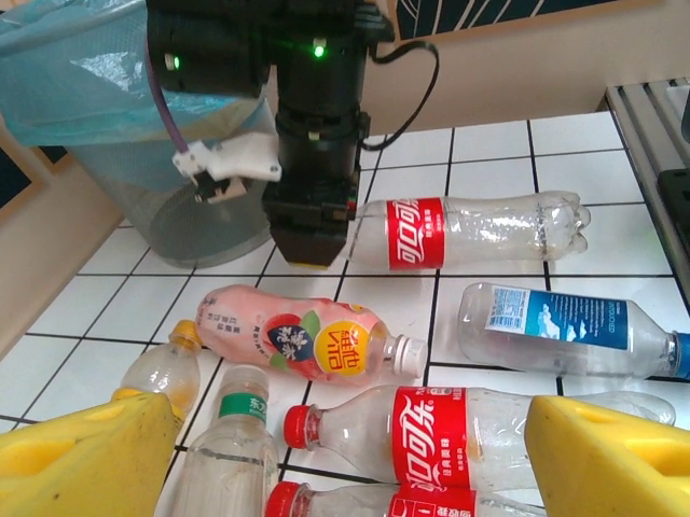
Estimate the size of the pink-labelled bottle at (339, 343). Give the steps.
Physical size ≈ 20.4 cm
Endpoints: (196, 317), (426, 359)
Apparent size = √((426 - 196)² + (359 - 317)²) = 234 px
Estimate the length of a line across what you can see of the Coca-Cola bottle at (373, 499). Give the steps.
Physical size ≈ 15.4 cm
Endpoints: (268, 499), (507, 499)
Apparent size = 507 - 268 = 239 px
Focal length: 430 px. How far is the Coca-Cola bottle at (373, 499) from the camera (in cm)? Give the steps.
Depth = focal length × physical size / apparent size = 430 × 15.4 / 239 = 27.7 cm
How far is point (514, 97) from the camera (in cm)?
63.3
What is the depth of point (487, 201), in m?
0.368
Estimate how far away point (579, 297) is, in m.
0.304
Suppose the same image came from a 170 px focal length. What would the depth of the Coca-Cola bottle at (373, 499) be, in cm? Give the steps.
Depth = focal length × physical size / apparent size = 170 × 15.4 / 239 = 11.0 cm
